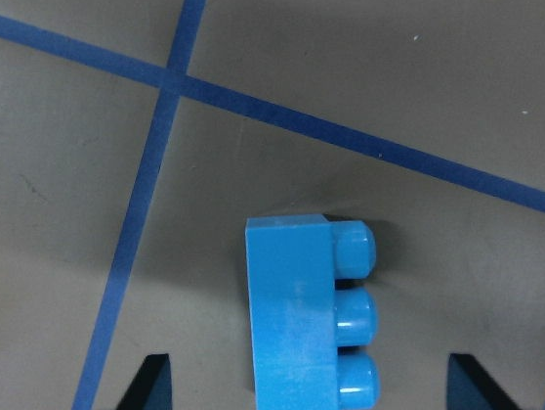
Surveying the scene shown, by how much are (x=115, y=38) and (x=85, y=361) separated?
0.159 m

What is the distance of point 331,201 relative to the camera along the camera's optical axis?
0.222 metres

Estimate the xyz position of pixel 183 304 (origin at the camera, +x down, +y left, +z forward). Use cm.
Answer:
(5.0, 4.5, 22.8)

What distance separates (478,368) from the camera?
133 mm

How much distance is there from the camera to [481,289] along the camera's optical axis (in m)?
0.229

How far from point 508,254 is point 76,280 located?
215 mm

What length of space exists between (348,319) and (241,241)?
6.3 centimetres

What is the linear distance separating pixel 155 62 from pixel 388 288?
15.8 cm

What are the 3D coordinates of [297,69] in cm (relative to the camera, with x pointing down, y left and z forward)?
(-6.4, -1.2, 21.4)

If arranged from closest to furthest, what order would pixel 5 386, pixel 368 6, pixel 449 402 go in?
pixel 449 402 < pixel 368 6 < pixel 5 386

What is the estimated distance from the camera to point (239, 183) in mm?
220

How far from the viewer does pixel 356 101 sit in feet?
0.708

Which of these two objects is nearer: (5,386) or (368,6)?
(368,6)

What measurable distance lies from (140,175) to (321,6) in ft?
0.385

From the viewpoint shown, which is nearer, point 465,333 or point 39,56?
point 39,56

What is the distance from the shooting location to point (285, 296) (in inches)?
7.78

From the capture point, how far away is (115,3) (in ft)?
0.686

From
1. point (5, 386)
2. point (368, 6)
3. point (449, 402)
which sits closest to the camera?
point (449, 402)

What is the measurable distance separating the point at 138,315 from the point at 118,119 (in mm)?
97

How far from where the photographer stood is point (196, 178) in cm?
21.9

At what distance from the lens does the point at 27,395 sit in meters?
0.232

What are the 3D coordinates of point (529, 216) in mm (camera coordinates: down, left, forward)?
(6, -128, 224)
